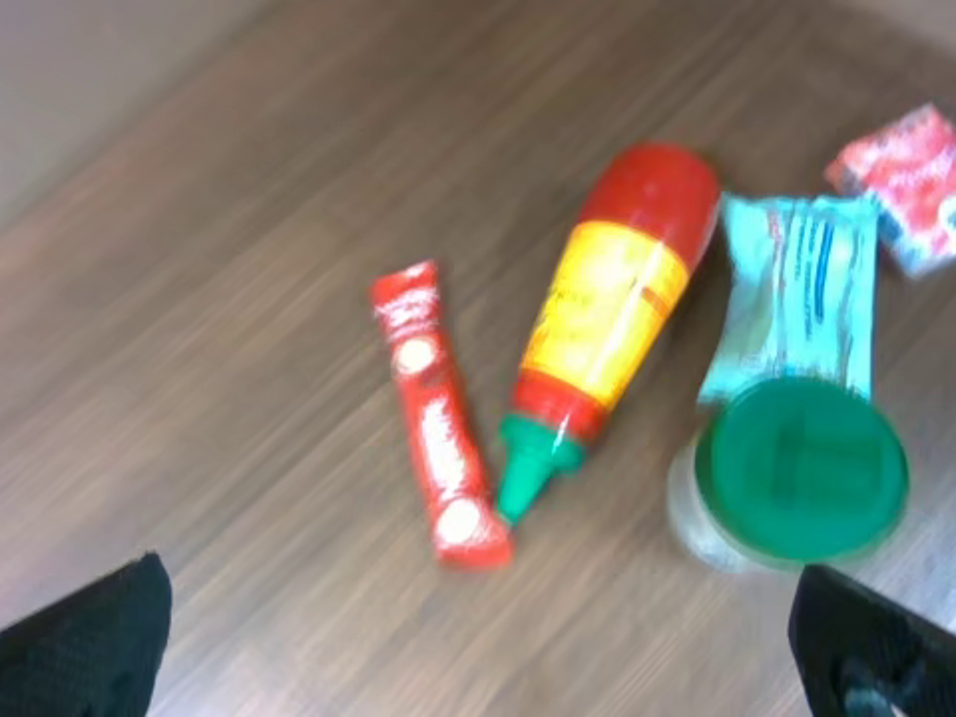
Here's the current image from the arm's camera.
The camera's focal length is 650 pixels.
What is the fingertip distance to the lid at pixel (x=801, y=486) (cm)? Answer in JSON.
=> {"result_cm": 14.5}
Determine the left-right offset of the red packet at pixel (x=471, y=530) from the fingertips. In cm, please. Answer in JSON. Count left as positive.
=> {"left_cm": 0.5}
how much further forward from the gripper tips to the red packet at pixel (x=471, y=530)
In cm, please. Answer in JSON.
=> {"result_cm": 16.2}
